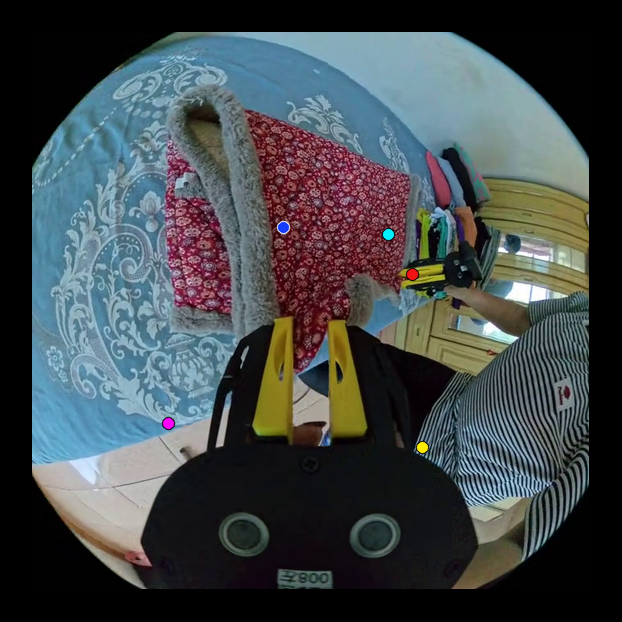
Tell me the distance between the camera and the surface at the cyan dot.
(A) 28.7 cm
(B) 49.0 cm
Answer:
A
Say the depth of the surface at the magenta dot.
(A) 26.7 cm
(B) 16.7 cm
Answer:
B
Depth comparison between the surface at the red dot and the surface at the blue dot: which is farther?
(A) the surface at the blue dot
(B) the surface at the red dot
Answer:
B
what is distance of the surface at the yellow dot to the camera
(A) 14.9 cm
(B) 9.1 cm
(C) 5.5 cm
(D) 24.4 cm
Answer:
D
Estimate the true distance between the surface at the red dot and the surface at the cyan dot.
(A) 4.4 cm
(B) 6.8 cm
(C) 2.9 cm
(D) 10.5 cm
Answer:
D
